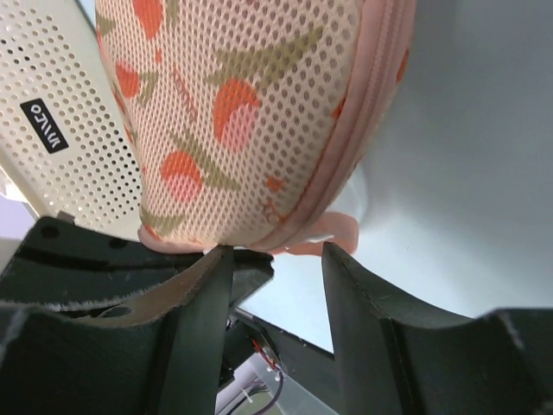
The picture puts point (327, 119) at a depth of 96 mm.
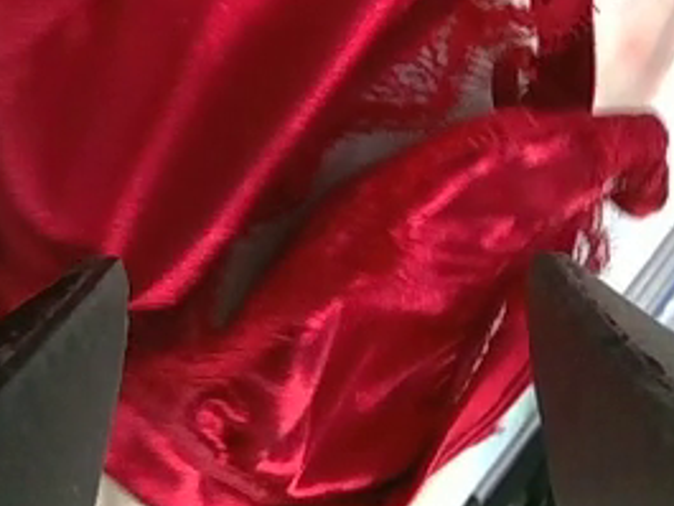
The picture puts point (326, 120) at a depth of 184 mm.
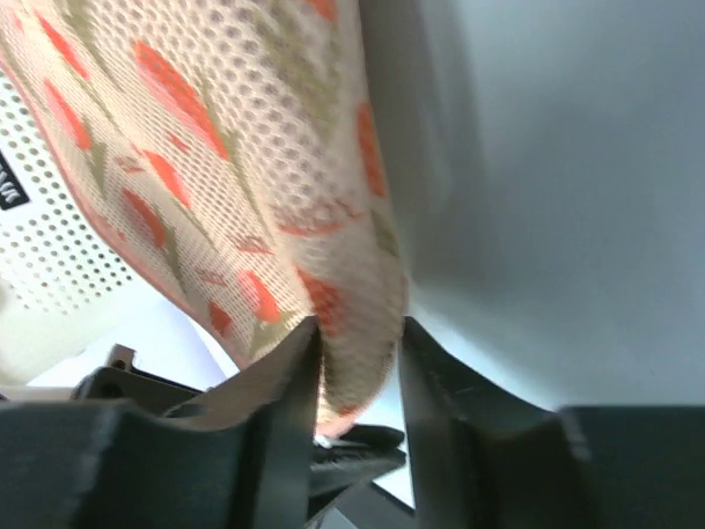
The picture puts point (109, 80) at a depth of 142 mm.
